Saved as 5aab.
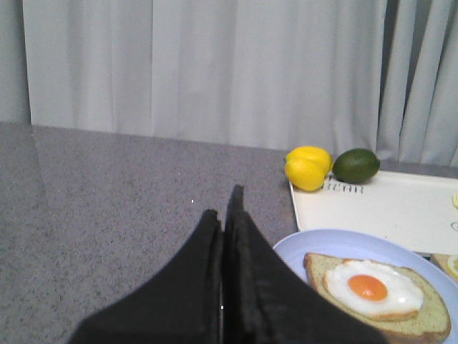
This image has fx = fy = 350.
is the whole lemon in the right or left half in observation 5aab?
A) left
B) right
B) right
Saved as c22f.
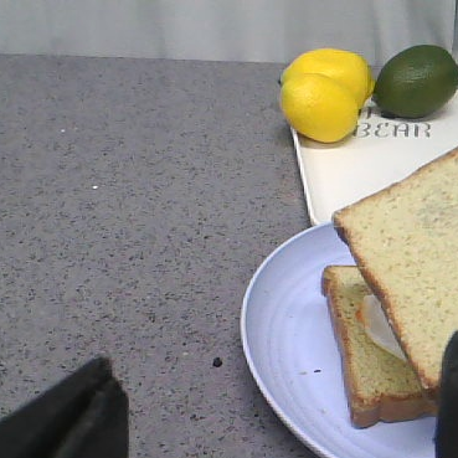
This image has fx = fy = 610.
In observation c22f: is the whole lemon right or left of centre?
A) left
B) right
B) right
